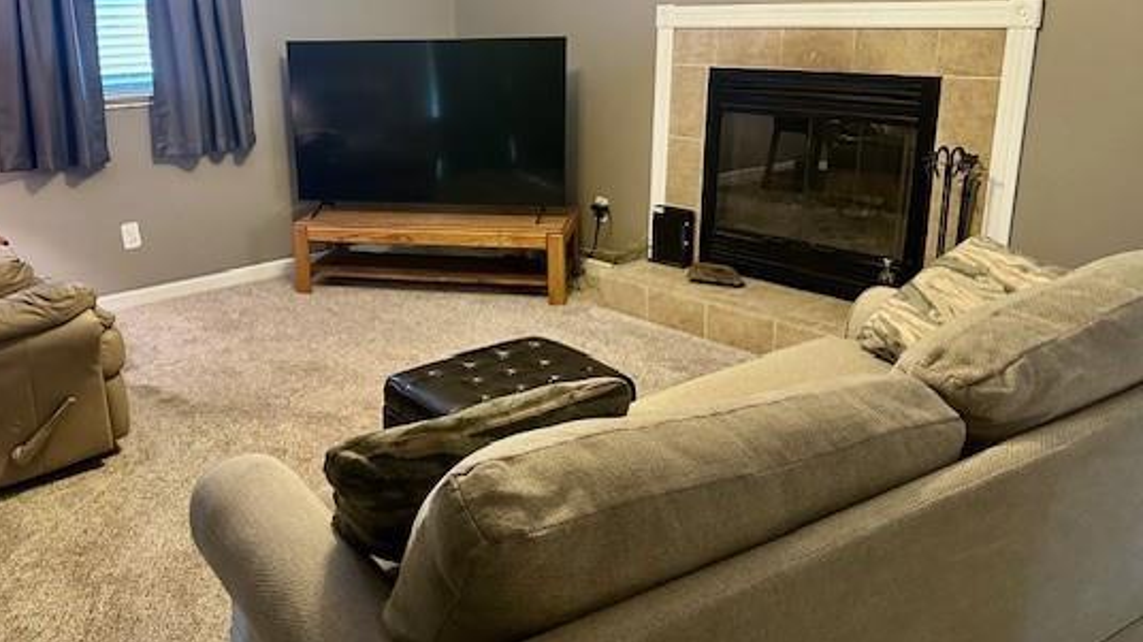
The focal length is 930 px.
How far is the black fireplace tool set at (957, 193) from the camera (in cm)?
341.6
